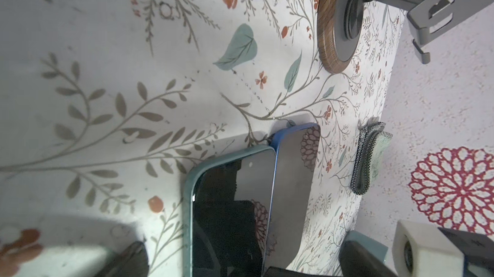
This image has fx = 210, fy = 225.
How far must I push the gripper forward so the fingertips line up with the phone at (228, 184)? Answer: 0.027 m
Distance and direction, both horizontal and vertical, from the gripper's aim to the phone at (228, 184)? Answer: 0.012 m to the left, then 0.014 m up
